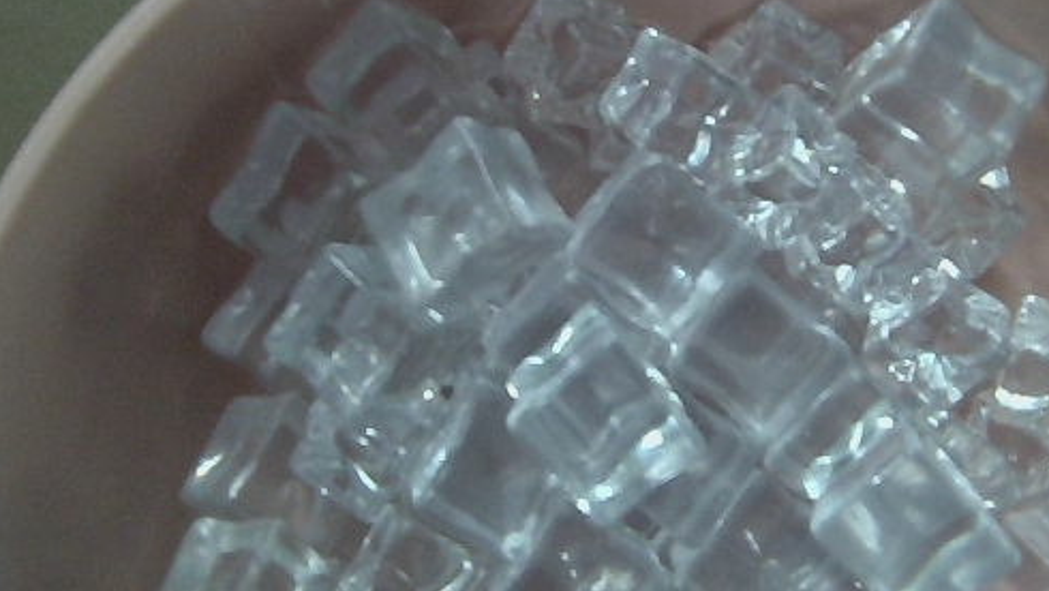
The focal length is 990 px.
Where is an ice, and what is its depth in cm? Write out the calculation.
Pixel: (598, 414)
Opposite edges: (540, 351), (658, 484)
Size in pixels = sqrt((658 - 540)^2 + (484 - 351)^2) = 178 px
Actual size ≈ 2.8 cm
Depth = focal length * actual size / size in pixels = 990 * 2.8 / 178 = 15.6 cm
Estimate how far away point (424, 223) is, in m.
0.156
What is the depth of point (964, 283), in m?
0.177
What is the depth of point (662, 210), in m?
0.162
